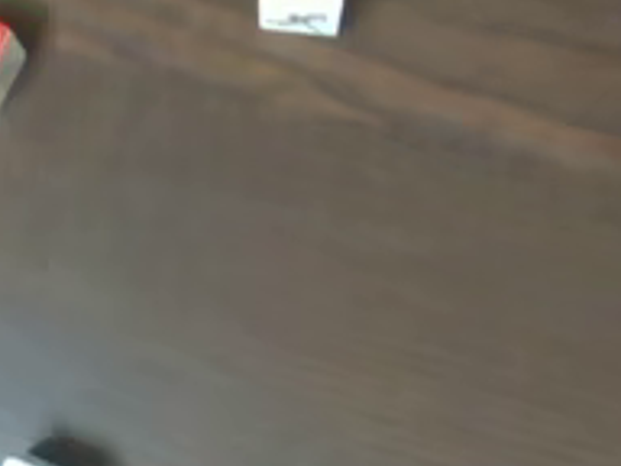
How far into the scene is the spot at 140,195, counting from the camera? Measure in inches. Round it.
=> The depth is 17 inches.
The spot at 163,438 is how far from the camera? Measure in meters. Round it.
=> Estimated at 0.40 meters.
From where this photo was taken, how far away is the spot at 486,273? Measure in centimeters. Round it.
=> It's 42 centimeters away.
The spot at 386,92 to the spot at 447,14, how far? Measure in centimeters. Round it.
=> approx 4 centimeters
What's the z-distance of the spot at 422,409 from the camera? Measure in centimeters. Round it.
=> 41 centimeters from the camera.
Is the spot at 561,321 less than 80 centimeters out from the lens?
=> Yep
